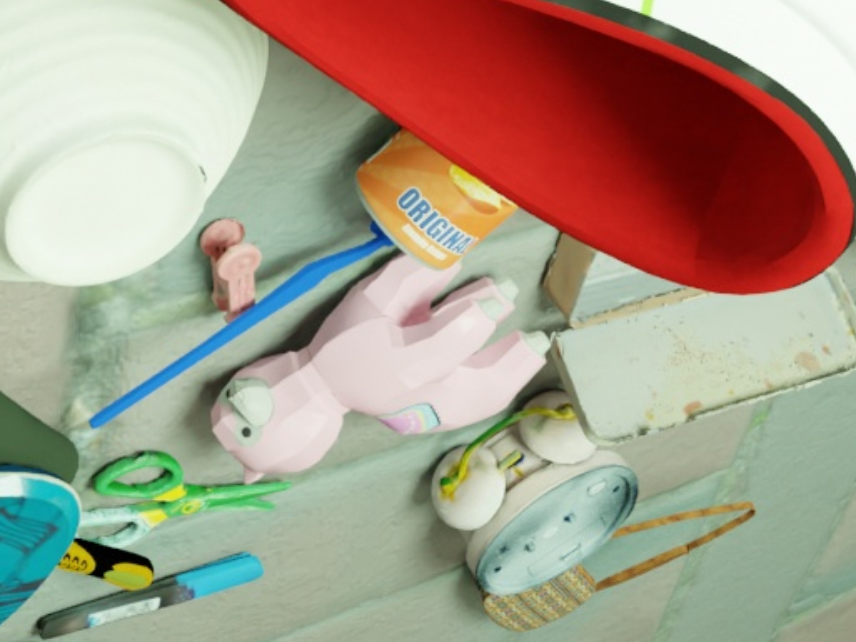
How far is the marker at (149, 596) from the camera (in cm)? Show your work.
Edges: (35, 634), (261, 562)
Physical size parallel to the image plane ≈ 13.1 cm
Size in pixels = sqrt((261 - 35)^2 + (634 - 562)^2) = 237 px
Focal length ≈ 1530 px
Distance from the camera = focal length * physical size / size in pixels = 1530 * 13.1 / 237 = 84.6 cm
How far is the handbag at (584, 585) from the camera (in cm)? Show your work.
Edges: (493, 623), (743, 502)
Physical size parallel to the image plane ≈ 18.9 cm
Size in pixels = sqrt((743 - 493)^2 + (623 - 502)^2) = 278 px
Distance from the camera = focal length * physical size / size in pixels = 1530 * 18.9 / 278 = 104.0 cm
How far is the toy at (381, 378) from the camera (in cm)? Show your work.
Edges: (244, 478), (518, 288)
Physical size parallel to the image plane ≈ 16.9 cm
Size in pixels = sqrt((518 - 244)^2 + (478 - 288)^2) = 333 px
Distance from the camera = focal length * physical size / size in pixels = 1530 * 16.9 / 333 = 77.6 cm
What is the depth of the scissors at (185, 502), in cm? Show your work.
Edges: (97, 537), (290, 484)
Physical size parallel to the image plane ≈ 10.5 cm
Size in pixels = sqrt((290 - 97)^2 + (537 - 484)^2) = 200 px
Distance from the camera = focal length * physical size / size in pixels = 1530 * 10.5 / 200 = 80.3 cm
